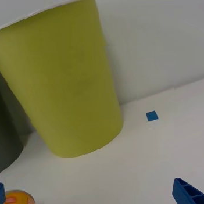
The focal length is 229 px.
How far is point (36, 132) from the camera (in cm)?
56.8
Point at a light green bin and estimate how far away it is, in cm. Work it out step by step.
Location: (61, 80)
Opposite edges: (34, 14), (92, 151)
Apparent size = sqrt((92 - 34)**2 + (151 - 14)**2) = 149 px
Physical size ~ 22.8 cm
Depth = focal length * physical size / apparent size = 229 * 22.8 / 149 = 35.0 cm
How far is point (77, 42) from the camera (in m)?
0.323
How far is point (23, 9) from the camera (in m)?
0.456
